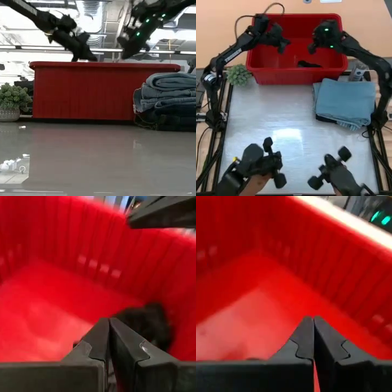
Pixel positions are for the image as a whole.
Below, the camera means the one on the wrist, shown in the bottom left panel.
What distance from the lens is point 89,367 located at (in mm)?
35

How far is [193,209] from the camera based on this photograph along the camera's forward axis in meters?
0.168

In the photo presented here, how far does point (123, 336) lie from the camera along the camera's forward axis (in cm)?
7.8

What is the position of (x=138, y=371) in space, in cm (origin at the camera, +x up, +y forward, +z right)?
(-2.5, 5.6, 1.3)

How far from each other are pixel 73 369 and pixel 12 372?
1.3 cm

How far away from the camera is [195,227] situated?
0.175 m

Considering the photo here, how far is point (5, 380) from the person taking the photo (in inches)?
1.40

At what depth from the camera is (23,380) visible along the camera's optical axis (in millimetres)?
36

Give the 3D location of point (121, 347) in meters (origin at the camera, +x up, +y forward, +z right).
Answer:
(-0.023, 0.076, 0.010)

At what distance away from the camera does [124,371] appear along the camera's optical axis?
2.85 inches

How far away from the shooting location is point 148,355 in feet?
0.203

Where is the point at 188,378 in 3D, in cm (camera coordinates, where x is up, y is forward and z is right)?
(-1.7, 3.6, 1.8)

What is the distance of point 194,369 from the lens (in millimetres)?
35
